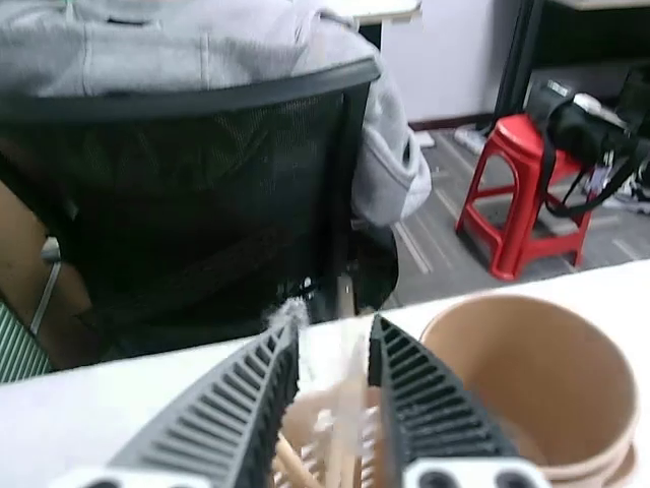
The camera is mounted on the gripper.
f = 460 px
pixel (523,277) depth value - 5 feet.
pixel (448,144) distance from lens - 7 feet.
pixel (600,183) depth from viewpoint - 5 feet.
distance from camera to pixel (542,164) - 5 feet.
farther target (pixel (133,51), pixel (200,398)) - Pixel (133,51).
